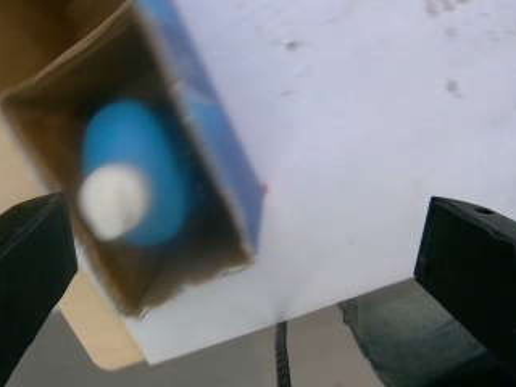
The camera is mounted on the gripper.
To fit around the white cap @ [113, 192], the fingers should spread 3.4 cm.
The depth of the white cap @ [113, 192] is 15.9 cm.
